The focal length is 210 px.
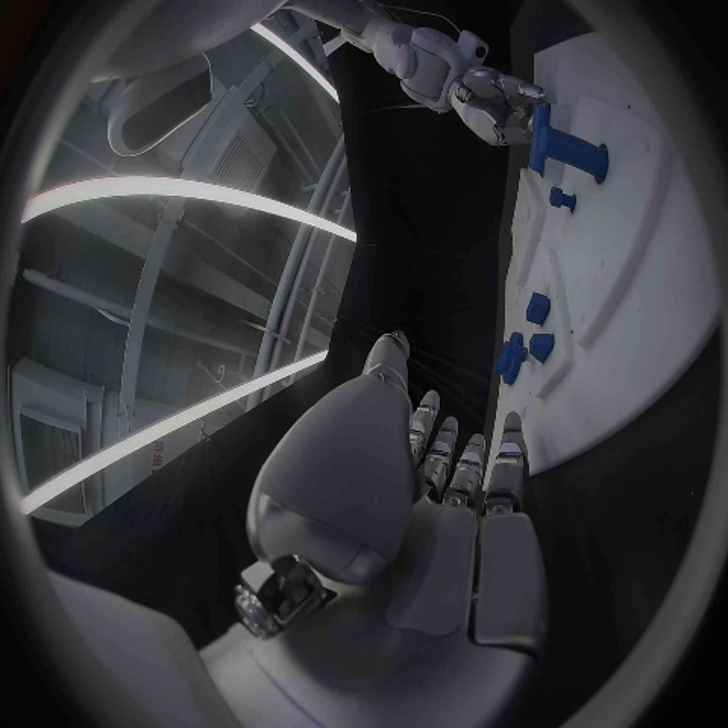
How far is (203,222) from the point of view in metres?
1.49

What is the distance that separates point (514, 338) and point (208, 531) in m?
0.91

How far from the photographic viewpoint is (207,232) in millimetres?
1545

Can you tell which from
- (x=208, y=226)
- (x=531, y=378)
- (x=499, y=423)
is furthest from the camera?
(x=208, y=226)

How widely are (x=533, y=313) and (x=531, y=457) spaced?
0.268ft

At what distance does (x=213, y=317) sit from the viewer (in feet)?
5.95

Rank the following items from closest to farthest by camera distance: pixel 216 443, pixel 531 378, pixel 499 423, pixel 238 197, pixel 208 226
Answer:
pixel 531 378 → pixel 499 423 → pixel 216 443 → pixel 238 197 → pixel 208 226

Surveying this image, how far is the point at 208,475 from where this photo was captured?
25.62 inches

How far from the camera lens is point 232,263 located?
73.87 inches

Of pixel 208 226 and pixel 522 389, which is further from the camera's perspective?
pixel 208 226

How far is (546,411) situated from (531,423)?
0.02 metres

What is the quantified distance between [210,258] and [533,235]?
7.962ft

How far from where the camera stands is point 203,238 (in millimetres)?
1537

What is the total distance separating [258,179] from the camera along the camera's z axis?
181.9cm

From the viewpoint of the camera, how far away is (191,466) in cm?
63.6

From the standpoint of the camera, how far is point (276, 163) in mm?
1932

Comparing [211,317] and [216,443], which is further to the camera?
[211,317]

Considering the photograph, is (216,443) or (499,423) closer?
(499,423)

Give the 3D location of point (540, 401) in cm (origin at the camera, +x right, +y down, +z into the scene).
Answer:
(12.2, 2.0, 11.5)

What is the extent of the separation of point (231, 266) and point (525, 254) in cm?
247.4

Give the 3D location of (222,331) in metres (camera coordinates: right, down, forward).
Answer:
(-1.569, -0.292, 1.926)

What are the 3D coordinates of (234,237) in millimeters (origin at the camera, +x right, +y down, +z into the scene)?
(-1427, -1099, 1811)

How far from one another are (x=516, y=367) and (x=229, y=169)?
266.5 centimetres
